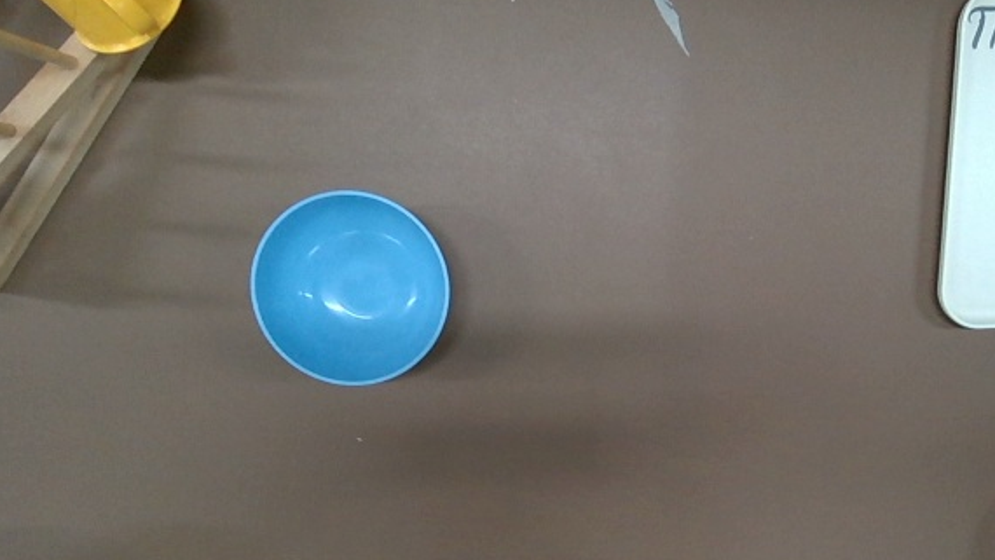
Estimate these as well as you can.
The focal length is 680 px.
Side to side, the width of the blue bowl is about 0.135 m.
